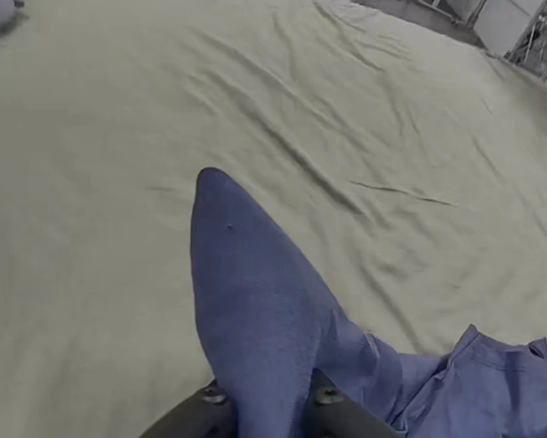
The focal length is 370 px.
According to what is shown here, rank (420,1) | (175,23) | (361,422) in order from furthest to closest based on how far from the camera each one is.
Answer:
(420,1) > (175,23) > (361,422)

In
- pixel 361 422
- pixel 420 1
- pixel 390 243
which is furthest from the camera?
pixel 420 1

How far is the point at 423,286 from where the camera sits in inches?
14.47

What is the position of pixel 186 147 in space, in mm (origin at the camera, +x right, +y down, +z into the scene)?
(-98, -81, 403)

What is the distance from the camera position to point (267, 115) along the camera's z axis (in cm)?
47.6

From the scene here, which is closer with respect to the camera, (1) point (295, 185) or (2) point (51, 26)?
(1) point (295, 185)

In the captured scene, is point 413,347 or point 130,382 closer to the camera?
point 130,382

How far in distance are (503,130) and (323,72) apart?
1.378 feet

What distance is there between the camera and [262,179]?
1.321 feet

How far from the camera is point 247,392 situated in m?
0.10

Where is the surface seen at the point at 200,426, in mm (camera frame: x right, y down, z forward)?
(-18, 51, 79)

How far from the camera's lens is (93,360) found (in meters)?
0.24

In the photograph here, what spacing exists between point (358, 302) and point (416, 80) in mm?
559

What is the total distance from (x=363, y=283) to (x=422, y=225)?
0.13 m

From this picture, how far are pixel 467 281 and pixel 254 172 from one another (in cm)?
28.0

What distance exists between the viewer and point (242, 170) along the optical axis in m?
0.40

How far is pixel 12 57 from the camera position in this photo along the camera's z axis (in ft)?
1.45

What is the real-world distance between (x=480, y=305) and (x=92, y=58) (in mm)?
622

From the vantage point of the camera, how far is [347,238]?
38.2 cm

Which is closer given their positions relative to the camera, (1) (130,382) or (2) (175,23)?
(1) (130,382)

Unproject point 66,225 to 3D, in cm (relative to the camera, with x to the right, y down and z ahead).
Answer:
(-19.2, 0.6, 30.7)

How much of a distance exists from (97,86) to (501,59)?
1265 millimetres

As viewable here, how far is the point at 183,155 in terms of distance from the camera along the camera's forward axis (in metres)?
0.40
